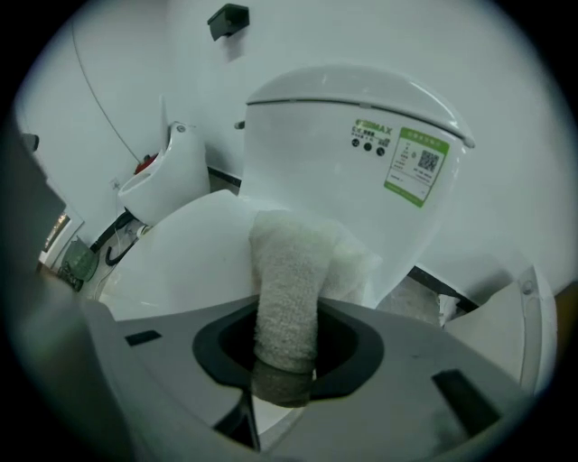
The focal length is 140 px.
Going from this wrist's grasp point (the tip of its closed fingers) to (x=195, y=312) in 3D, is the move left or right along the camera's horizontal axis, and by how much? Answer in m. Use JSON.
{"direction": "left", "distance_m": 0.046}

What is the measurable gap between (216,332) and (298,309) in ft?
0.156

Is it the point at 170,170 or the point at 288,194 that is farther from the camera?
the point at 170,170

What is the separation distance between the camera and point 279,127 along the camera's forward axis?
200 millimetres

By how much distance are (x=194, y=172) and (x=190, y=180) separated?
53mm

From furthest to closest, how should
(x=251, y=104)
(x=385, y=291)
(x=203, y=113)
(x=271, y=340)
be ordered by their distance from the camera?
(x=203, y=113) → (x=251, y=104) → (x=385, y=291) → (x=271, y=340)

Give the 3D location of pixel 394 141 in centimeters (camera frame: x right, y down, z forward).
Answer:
(10.9, -8.7, 10.6)

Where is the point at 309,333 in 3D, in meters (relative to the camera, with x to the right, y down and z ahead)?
(0.013, 0.066, 0.070)

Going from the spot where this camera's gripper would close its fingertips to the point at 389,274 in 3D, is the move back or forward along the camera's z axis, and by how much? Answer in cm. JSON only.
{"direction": "forward", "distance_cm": 4.8}

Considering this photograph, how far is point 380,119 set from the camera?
0.106 m

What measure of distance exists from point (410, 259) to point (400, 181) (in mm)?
94

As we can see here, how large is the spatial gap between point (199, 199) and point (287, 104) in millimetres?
234

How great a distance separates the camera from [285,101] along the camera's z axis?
0.169 metres

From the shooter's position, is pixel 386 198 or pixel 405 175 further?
pixel 386 198

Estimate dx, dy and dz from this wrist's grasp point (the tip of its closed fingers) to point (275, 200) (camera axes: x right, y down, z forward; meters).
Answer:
(-0.023, -0.106, 0.182)

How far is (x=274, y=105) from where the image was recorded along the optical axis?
0.183 m

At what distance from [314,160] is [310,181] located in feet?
0.116

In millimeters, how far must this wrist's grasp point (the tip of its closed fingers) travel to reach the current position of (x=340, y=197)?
147

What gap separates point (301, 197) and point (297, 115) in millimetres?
134

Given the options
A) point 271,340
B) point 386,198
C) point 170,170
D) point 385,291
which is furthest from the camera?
point 170,170

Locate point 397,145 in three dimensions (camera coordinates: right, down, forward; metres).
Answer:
(0.112, -0.082, 0.105)

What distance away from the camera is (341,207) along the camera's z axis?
0.190m

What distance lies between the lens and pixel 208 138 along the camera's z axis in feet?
3.077

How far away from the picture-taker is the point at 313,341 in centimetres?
7.0

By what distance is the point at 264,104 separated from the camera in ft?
0.633

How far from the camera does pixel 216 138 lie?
34.29 inches

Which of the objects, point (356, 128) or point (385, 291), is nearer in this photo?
point (356, 128)
